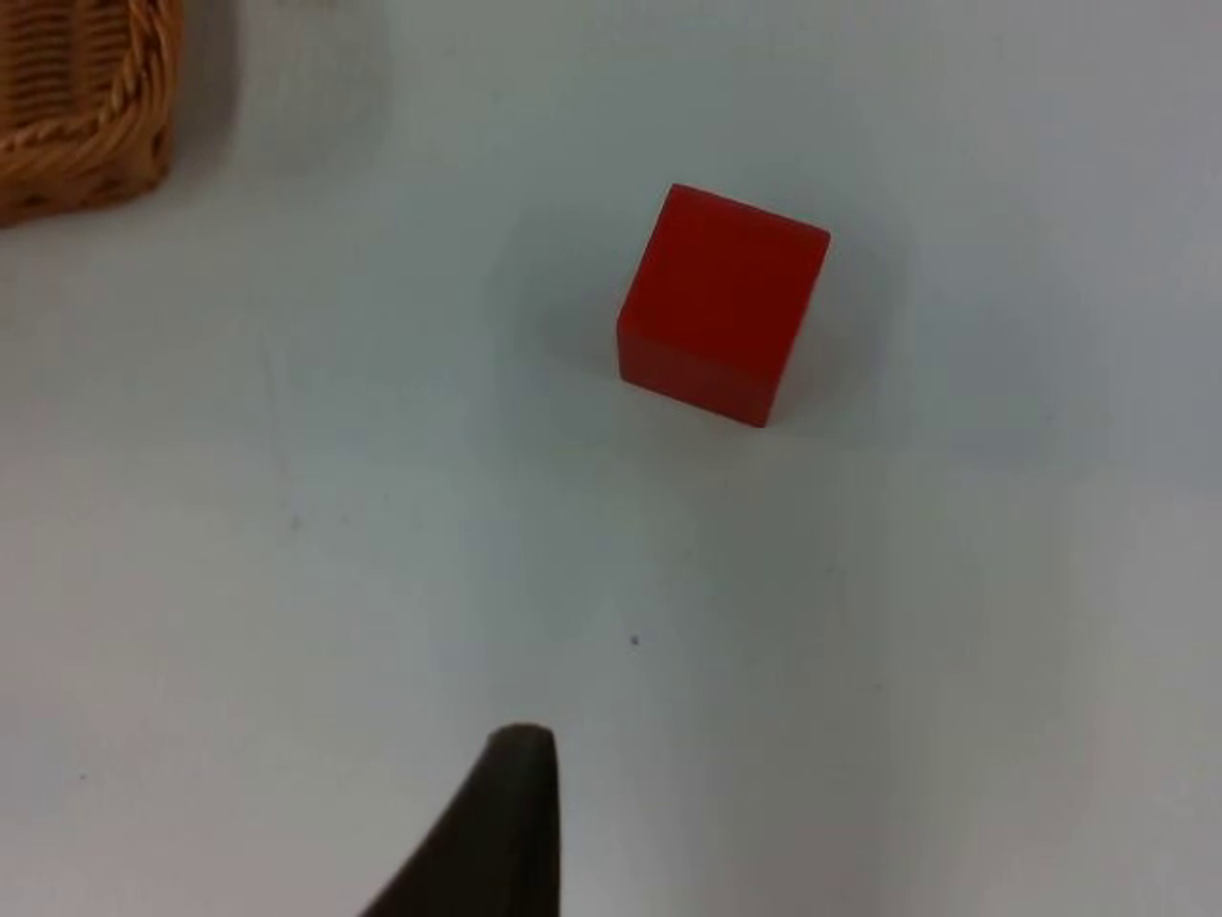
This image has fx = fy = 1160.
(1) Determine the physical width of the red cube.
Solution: 50 mm
